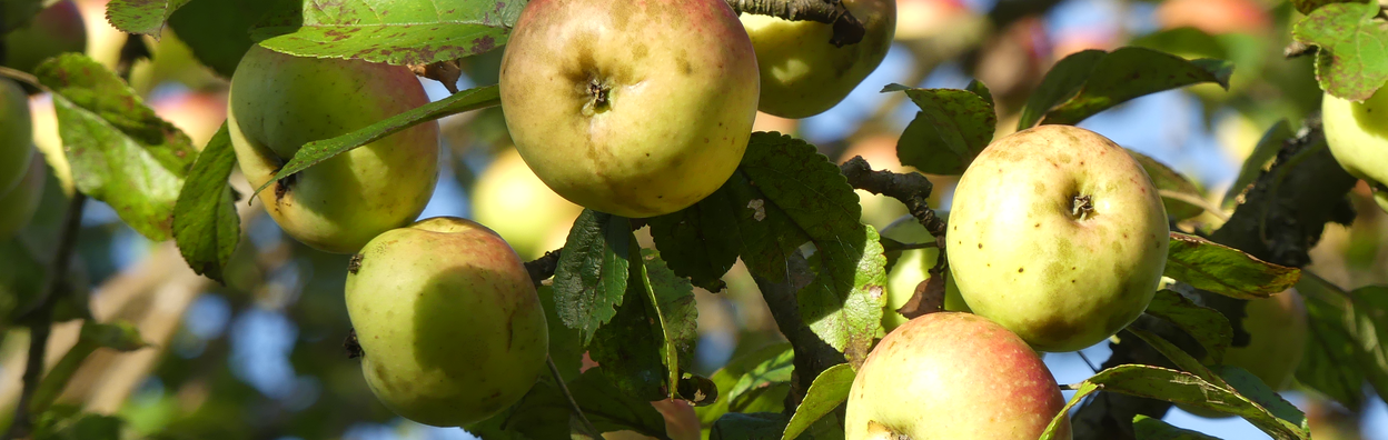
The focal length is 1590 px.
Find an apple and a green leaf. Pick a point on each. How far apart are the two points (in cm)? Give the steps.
Apple: at (1057, 236), depth ~ 48.0 cm
Green leaf: at (386, 128), depth ~ 46.6 cm
Gap across the image ~ 20.2 cm
Depth gap = 48.0 - 46.6 = 1.4 cm
Distance = sqrt(gap across the image**2 + depth gap**2) = sqrt(20.2**2 + 1.4**2) = 20.2 cm
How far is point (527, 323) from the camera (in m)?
0.553
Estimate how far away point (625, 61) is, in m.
0.455
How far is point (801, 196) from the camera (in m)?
0.529
